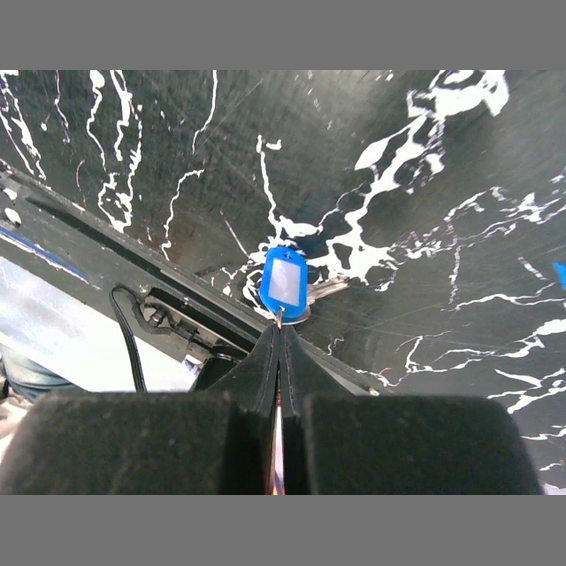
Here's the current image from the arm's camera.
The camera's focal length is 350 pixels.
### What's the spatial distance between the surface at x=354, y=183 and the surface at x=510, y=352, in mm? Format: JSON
{"answer_mm": 123}

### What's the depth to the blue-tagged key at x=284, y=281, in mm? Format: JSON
{"answer_mm": 159}

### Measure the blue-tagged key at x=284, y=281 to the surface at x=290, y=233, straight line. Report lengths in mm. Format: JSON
{"answer_mm": 31}

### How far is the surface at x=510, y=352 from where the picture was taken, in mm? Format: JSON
{"answer_mm": 180}

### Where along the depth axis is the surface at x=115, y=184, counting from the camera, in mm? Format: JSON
{"answer_mm": 201}

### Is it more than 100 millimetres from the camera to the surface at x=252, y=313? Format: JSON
{"answer": true}

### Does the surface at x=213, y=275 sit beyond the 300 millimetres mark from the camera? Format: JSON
{"answer": false}

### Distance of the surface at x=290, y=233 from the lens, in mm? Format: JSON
{"answer_mm": 177}

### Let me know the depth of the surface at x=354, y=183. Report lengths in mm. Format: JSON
{"answer_mm": 144}

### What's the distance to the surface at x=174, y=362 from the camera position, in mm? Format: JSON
{"answer_mm": 383}

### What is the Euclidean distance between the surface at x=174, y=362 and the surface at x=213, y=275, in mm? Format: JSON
{"answer_mm": 191}

